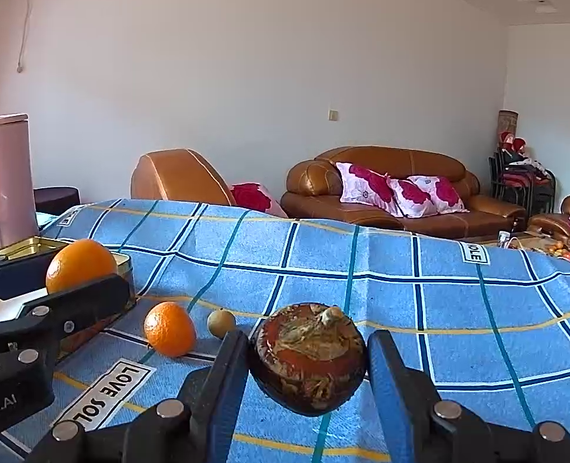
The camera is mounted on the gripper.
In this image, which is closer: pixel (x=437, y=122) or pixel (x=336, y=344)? pixel (x=336, y=344)
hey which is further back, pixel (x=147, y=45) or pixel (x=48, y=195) pixel (x=147, y=45)
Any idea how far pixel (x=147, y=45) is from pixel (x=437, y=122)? roughly 9.3 ft
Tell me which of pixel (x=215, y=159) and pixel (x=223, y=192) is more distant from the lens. pixel (x=215, y=159)
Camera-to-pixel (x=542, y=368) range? roughly 0.8 ft
